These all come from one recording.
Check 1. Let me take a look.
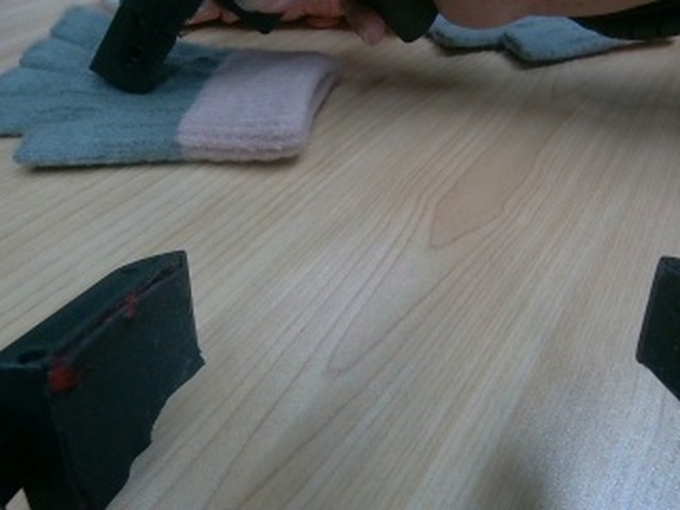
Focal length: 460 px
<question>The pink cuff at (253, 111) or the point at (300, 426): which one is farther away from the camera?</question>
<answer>The pink cuff at (253, 111)</answer>
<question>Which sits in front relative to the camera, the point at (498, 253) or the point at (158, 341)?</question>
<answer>The point at (158, 341)</answer>
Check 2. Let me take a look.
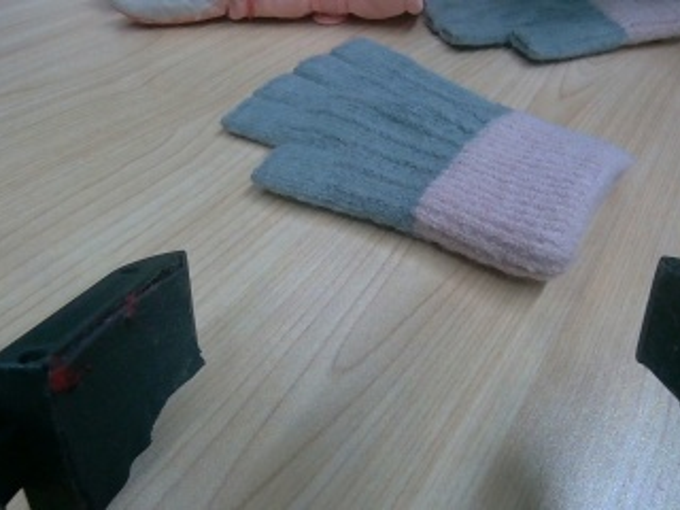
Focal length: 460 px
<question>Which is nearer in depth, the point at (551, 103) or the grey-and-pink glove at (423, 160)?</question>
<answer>The grey-and-pink glove at (423, 160)</answer>
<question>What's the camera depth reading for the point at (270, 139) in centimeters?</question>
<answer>Approx. 19.8 cm</answer>
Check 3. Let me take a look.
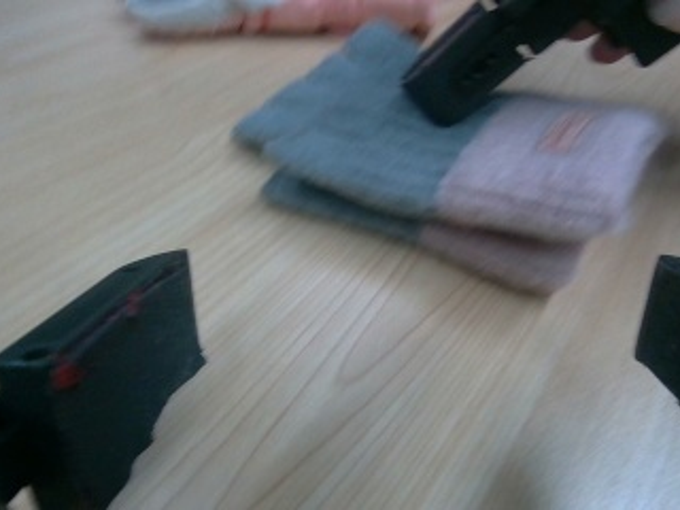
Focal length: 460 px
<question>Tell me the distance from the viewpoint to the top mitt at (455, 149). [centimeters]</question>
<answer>Approx. 15.7 cm</answer>
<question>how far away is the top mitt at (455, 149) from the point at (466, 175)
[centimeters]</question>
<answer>Approx. 1.5 cm</answer>
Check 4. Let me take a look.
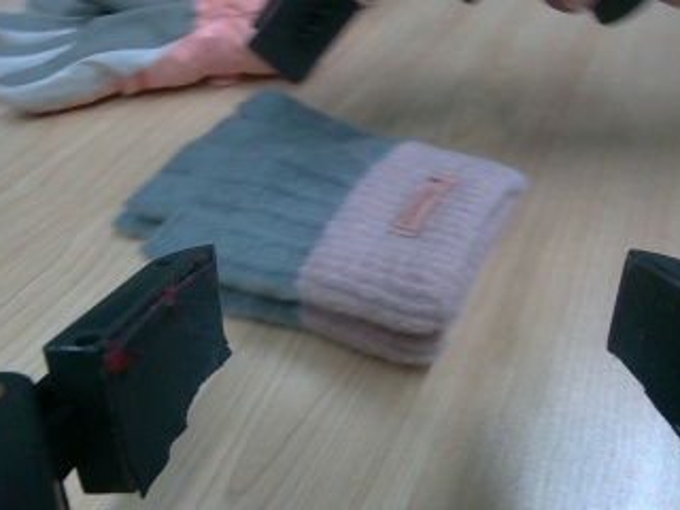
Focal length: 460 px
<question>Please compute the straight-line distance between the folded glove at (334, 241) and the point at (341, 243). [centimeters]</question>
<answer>Approx. 0.3 cm</answer>
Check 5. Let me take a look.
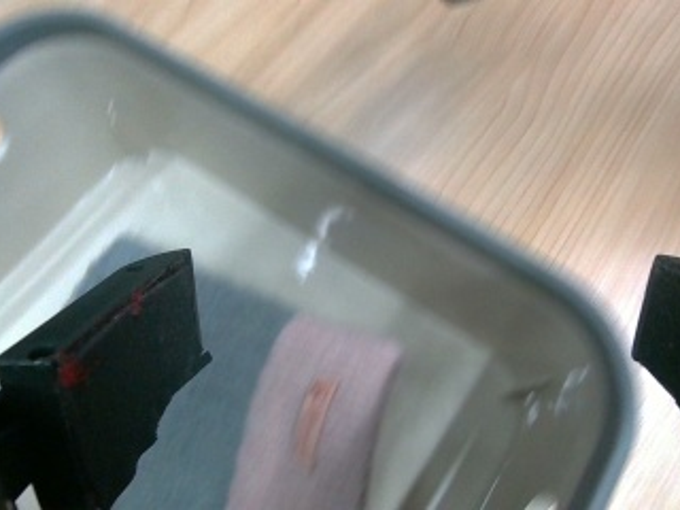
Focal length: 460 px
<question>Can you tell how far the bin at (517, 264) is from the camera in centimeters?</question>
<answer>Approx. 14.6 cm</answer>
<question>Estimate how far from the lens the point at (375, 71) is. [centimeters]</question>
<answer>Approx. 28.0 cm</answer>
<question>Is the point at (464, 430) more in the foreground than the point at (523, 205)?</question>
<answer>Yep</answer>
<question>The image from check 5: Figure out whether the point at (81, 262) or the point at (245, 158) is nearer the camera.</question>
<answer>The point at (245, 158)</answer>
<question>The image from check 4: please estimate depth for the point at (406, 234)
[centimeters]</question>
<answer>Approx. 15.5 cm</answer>
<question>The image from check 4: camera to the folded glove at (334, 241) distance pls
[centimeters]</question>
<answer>Approx. 16.0 cm</answer>
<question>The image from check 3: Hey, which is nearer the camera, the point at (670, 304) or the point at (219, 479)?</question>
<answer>The point at (670, 304)</answer>
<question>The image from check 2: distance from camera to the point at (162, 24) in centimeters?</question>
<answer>Approx. 29.2 cm</answer>
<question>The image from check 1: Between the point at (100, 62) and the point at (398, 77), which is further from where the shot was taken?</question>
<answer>The point at (398, 77)</answer>
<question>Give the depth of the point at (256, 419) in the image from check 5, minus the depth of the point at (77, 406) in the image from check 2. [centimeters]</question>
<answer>14.7 cm</answer>
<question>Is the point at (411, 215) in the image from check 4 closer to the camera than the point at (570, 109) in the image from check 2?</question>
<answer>Yep</answer>
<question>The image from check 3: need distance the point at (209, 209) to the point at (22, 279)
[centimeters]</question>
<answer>Approx. 6.6 cm</answer>
